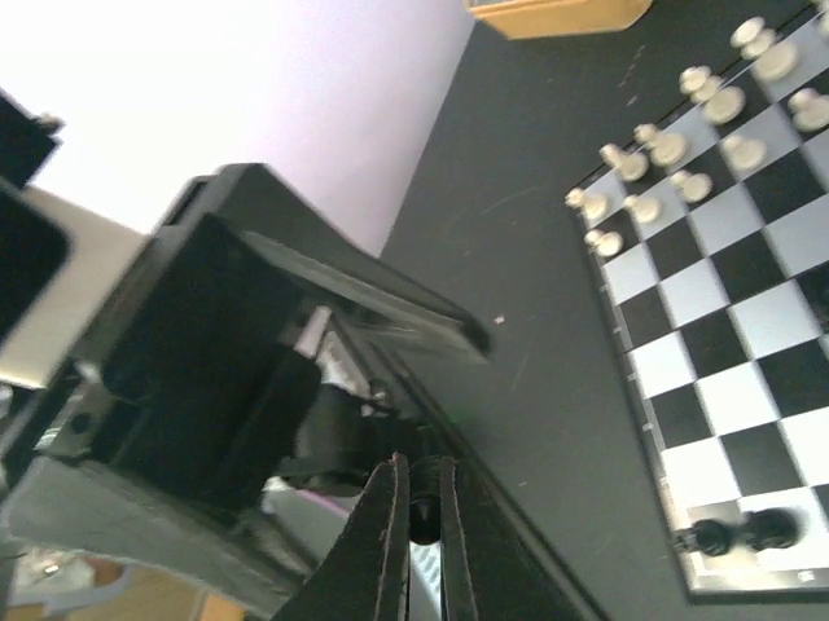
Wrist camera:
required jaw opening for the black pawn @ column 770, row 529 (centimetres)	1.6
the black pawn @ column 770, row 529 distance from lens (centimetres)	23.2
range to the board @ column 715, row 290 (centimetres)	28.3
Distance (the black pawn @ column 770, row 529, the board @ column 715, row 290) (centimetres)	12.4
